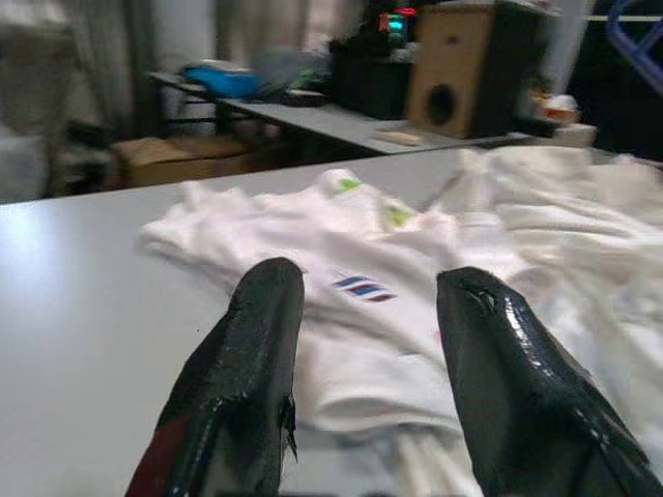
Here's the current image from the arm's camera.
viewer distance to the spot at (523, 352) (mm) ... 66
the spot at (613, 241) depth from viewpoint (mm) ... 322
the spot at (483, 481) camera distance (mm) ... 76
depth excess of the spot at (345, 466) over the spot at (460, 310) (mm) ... 130
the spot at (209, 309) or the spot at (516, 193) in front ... spot at (209, 309)
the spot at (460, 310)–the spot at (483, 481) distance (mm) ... 32
